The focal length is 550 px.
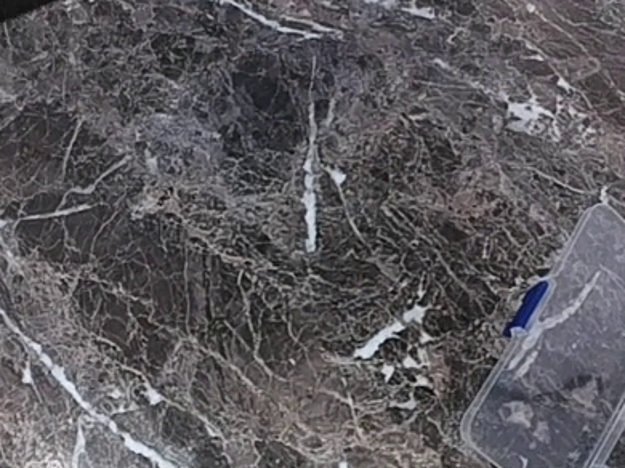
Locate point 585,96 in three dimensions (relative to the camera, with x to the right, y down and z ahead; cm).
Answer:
(15.7, -8.1, 28.5)

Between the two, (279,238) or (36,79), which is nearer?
(279,238)

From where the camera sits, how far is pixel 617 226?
0.26 m

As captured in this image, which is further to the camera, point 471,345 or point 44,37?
point 44,37

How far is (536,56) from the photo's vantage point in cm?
29.7

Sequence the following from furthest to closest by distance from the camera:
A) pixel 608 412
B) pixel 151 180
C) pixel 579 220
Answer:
pixel 151 180
pixel 579 220
pixel 608 412

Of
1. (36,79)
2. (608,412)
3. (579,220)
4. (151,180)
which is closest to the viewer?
(608,412)

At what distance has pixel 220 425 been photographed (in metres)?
0.23

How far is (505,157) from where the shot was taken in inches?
10.77

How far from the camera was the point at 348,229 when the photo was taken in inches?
10.41

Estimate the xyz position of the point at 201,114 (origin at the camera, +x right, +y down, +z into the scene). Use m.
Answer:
(-0.061, -0.066, 0.294)

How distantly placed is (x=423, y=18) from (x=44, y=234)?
250 mm

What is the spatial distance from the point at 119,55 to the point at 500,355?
0.28 metres

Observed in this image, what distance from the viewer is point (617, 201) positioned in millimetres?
262

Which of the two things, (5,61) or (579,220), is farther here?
(5,61)

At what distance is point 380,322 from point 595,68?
0.20 meters

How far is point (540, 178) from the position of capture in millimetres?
269

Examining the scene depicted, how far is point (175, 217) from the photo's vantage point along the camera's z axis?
0.895 feet

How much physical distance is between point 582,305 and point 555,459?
0.248ft

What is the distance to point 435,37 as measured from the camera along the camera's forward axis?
11.97 inches

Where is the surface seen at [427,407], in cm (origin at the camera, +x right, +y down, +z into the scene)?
(5.1, 7.7, 23.3)

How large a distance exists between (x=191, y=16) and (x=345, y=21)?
0.10 meters

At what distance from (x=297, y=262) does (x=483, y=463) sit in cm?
12.8
